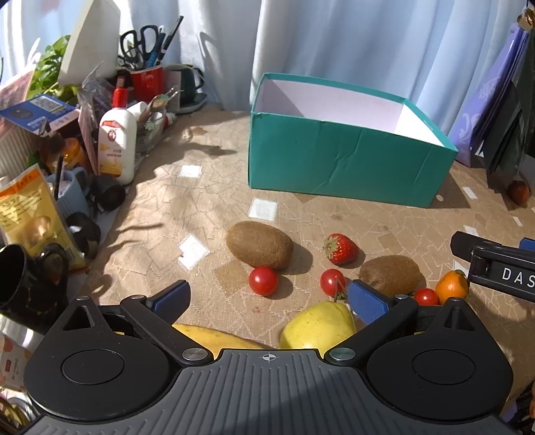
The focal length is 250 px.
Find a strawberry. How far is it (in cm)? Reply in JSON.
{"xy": [340, 250], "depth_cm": 24.6}
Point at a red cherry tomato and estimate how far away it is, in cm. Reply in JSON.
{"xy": [262, 280], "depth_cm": 22.4}
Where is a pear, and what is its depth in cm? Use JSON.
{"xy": [326, 324], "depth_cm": 16.6}
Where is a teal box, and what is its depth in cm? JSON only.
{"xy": [322, 136], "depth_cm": 27.4}
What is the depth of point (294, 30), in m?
0.447
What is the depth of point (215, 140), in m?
0.423
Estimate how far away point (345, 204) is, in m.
0.331
